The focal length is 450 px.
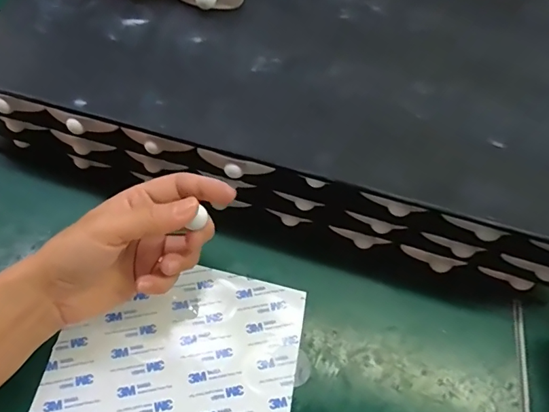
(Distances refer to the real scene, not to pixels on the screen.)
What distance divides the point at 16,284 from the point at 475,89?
0.359 m

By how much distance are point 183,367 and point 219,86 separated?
0.208 m

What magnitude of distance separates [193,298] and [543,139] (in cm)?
27.8

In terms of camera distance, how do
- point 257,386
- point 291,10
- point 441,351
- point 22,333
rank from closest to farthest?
1. point 22,333
2. point 257,386
3. point 441,351
4. point 291,10

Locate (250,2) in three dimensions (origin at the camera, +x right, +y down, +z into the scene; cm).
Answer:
(-2.4, -17.3, 39.7)

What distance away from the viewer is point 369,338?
0.356 m

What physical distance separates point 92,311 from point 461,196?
10.20 inches

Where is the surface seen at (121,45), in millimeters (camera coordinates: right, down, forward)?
(-122, -127, 345)

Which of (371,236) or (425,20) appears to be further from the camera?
(425,20)

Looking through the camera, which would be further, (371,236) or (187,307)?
(371,236)

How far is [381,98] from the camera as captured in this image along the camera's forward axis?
363 mm

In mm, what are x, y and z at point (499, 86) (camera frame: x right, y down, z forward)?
(166, -90, 389)

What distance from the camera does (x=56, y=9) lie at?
35.6cm

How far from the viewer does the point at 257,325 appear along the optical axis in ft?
1.125

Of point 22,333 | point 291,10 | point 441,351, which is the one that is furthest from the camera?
point 291,10

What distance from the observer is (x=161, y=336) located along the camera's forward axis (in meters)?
0.322

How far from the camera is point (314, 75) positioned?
14.38 inches

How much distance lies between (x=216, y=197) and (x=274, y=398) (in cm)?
14.9

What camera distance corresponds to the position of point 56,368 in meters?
0.294

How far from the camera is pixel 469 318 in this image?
38.1cm

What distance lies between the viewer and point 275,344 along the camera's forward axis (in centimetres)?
33.9

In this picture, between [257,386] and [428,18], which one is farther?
[428,18]

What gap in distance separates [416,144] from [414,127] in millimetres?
15
